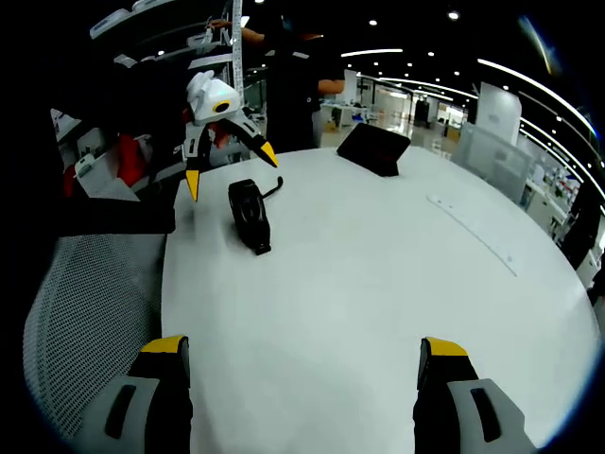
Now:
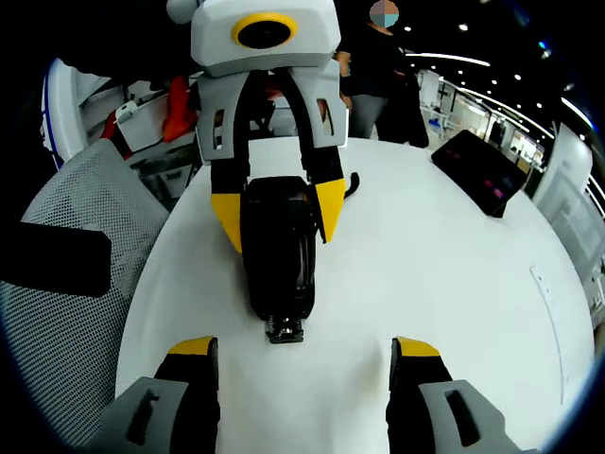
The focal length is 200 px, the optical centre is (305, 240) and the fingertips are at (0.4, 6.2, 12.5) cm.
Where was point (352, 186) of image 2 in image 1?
[278, 185]
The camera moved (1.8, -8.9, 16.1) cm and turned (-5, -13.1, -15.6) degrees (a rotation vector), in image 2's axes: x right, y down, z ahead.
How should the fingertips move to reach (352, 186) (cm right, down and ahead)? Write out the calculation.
Same point in image 1: (278, 185)
Lens distortion: too large to triangulate
Estimated depth: about 27.0 cm
Right of the camera: about 6.6 cm
Down from the camera: about -7.6 cm
From the fingertips = (right, down, depth) - fingertips = (6.6, -7.6, 27.0) - (0.4, 6.2, 12.5) = (6.2, -13.8, 14.5) cm
Would closing now pinch that exact spot? no
